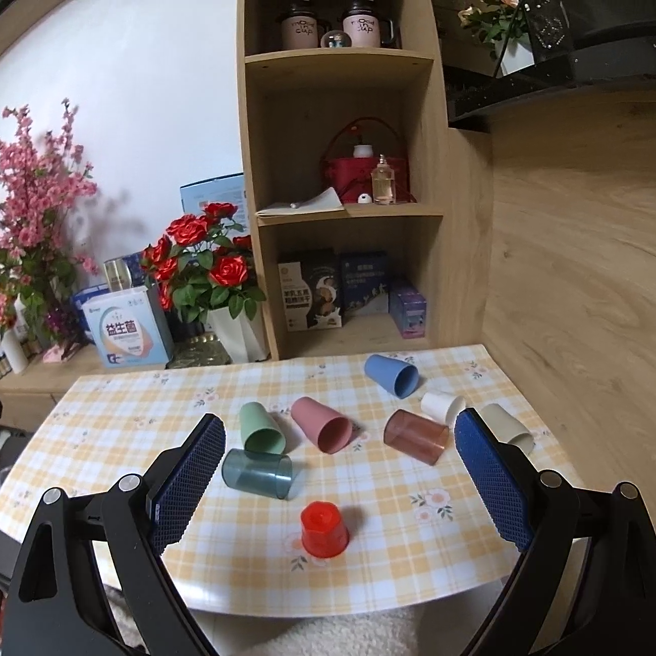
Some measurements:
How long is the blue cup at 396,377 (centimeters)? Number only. 11.9
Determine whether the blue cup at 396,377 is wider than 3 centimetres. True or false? True.
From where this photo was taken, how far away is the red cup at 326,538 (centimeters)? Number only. 31.6
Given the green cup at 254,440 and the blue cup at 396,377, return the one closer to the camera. green cup
